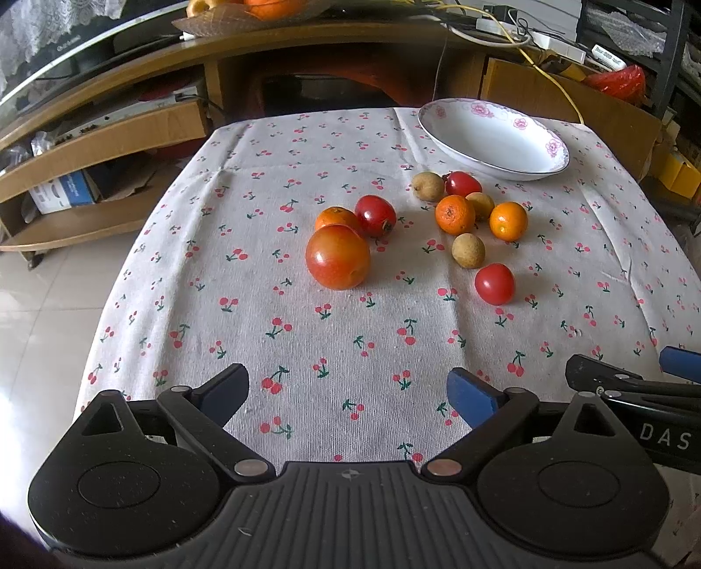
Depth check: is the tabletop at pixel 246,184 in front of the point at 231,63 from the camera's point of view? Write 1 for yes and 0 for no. 1
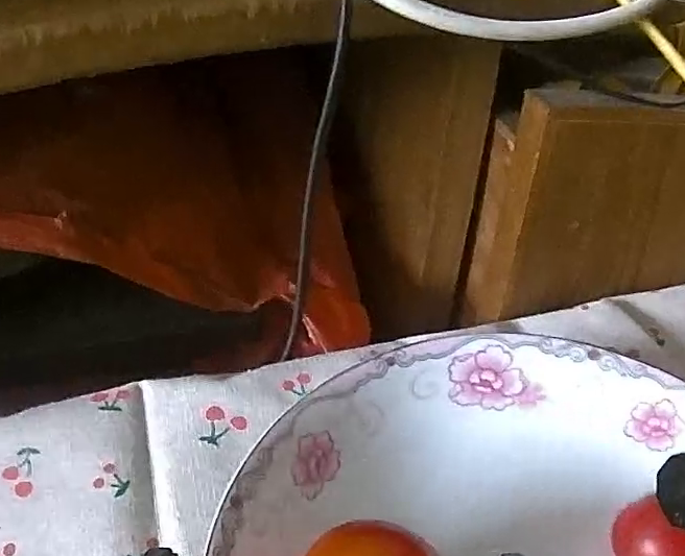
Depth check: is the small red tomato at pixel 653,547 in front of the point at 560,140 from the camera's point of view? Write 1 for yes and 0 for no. 1
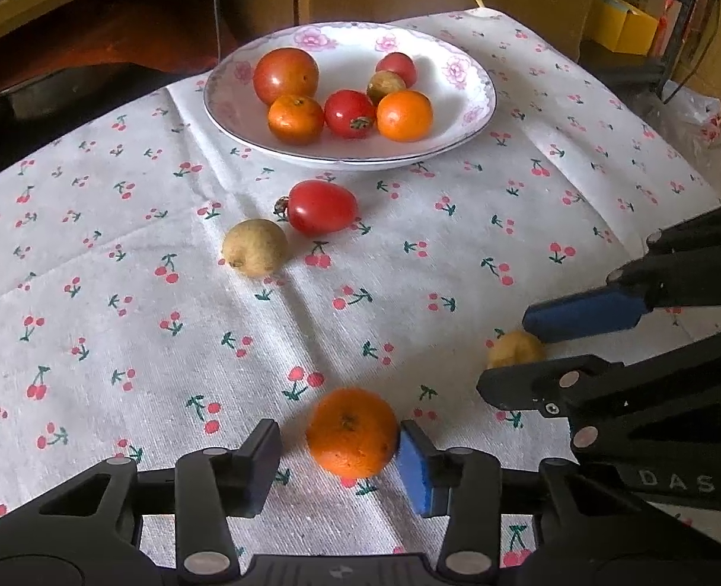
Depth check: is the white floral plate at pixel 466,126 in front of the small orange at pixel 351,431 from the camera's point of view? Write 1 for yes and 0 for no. 0
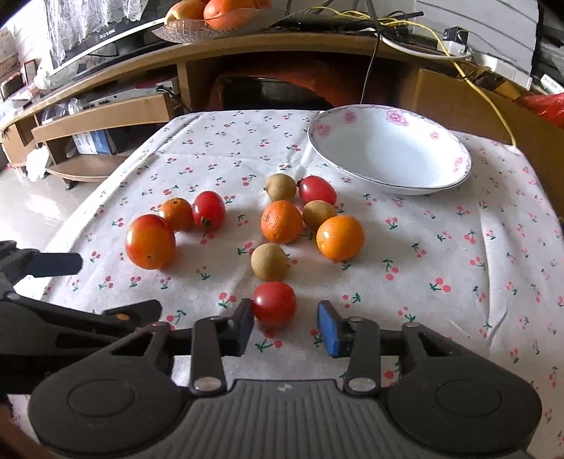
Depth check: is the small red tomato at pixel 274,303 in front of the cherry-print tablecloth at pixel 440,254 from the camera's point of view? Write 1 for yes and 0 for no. 1
